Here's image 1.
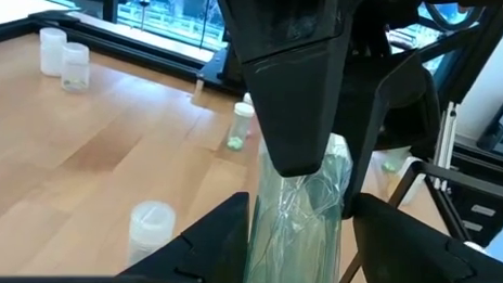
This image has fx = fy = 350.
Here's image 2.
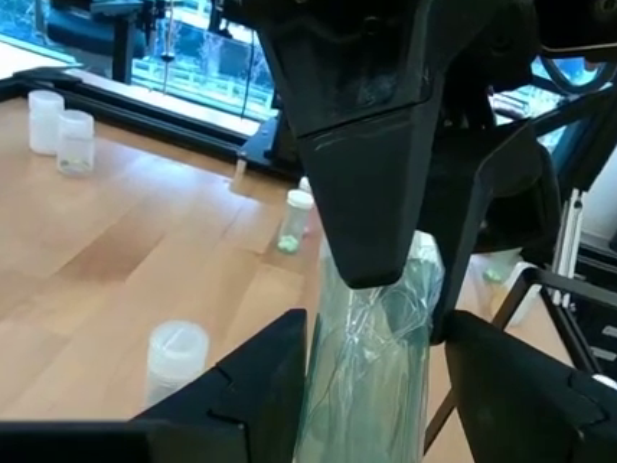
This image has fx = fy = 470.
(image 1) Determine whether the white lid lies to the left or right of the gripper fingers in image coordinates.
left
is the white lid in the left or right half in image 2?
left
